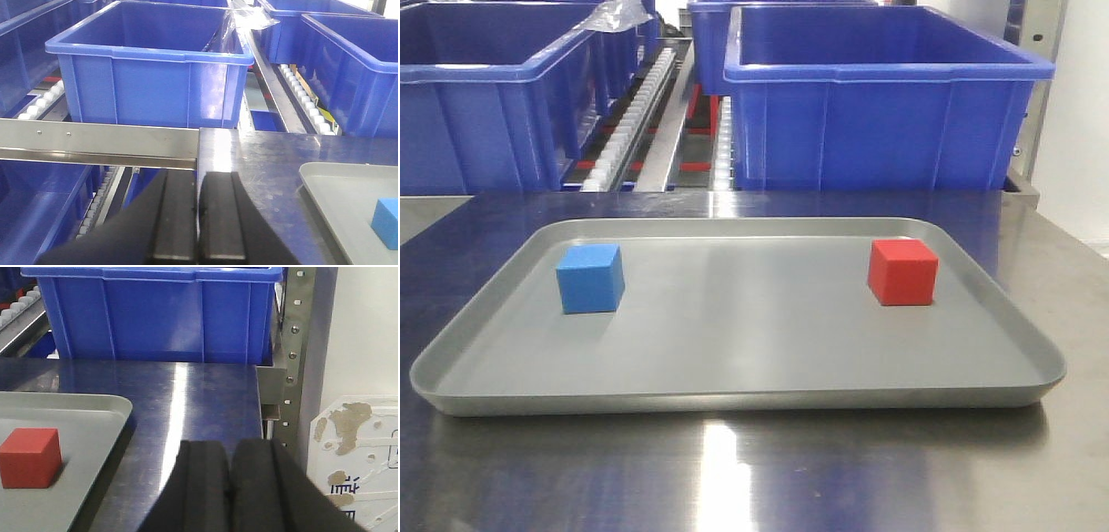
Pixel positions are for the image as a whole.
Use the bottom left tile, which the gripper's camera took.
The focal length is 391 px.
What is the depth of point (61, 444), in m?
0.36
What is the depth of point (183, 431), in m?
0.39
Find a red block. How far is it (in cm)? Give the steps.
Pixel: (30, 457)
Edges: (29, 427), (29, 488)
Size in pixels = 488 - 427 = 61 px
Physical size ≈ 4.7 cm
Depth = focal length · physical size / size in pixels = 391 · 4.7 / 61 = 30.1 cm
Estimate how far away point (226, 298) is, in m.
0.52
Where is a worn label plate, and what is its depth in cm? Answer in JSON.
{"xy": [379, 460], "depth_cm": 83.9}
